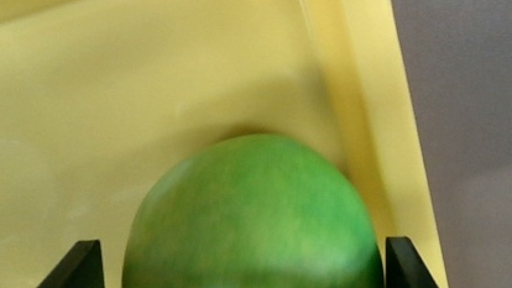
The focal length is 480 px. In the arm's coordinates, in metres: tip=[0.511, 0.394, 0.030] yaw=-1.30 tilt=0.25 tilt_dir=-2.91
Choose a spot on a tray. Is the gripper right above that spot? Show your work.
Tray: pixel (66, 58)
Where the gripper would land: (244, 247)
Error right in the picture ≈ -0.062 m
Error up in the picture ≈ 0.060 m
Picture right, in the arm's axes = (cos(yaw), sin(yaw)) = (cos(-1.30), sin(-1.30)) = (0.267, -0.964)
Picture up, in the arm's axes = (-sin(yaw), cos(yaw)) = (0.964, 0.267)
Move = error right × picture right + error up × picture up = -0.062 × (0.267, -0.964) + 0.060 × (0.964, 0.267) = (0.041, 0.076) m
Goal = tip + move = (0.511, 0.394) + (0.041, 0.076) = (0.552, 0.470) m
Length of the move = √(0.041² + 0.076²) = 0.086 m
Lined up (within 0.02 m)? 0.086 ≥ 0.02, so no
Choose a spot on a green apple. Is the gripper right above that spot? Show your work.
Green apple: pixel (252, 268)
Where the gripper would land: (244, 247)
Error right in the picture ≈ 0.005 m
Error up in the picture ≈ 0.023 m (as if seen from straight overhead; perspective puts the point's pixel below the landing spot)
Picture right, in the arm's axes = (cos(yaw), sin(yaw)) = (cos(-1.30), sin(-1.30)) = (0.267, -0.964)
Picture up, in the arm's axes = (-sin(yaw), cos(yaw)) = (0.964, 0.267)
Move = error right × picture right + error up × picture up = 0.005 × (0.267, -0.964) + 0.023 × (0.964, 0.267) = (0.024, 0.001) m
Goal = tip + move = (0.511, 0.394) + (0.024, 0.001) = (0.535, 0.395) m
Length of the move = √(0.024² + 0.001²) = 0.024 m
Lined up (within 0.02 m)? 0.024 ≥ 0.02, so no
